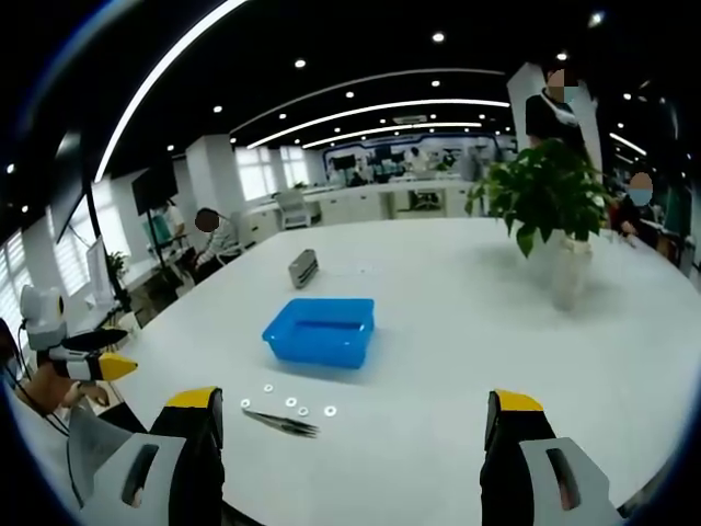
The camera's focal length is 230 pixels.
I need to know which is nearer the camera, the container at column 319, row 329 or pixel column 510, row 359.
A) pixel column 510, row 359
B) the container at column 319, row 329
A)

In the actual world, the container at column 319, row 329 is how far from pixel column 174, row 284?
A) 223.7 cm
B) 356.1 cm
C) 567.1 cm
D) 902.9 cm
A)

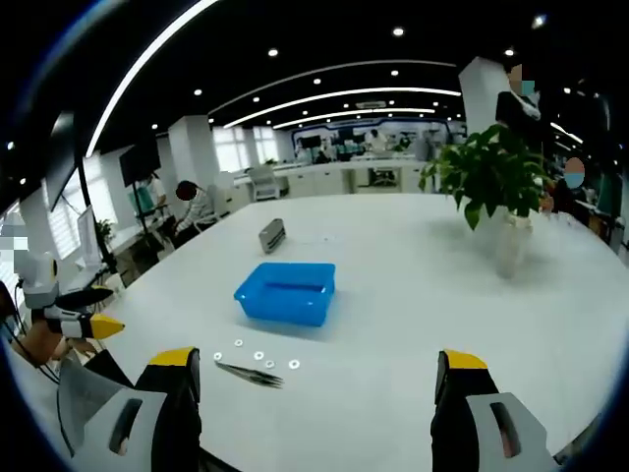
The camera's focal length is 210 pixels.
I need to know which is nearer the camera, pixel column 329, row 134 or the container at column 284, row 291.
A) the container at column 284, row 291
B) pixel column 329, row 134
A)

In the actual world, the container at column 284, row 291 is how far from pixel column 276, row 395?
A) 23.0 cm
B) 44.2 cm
A)

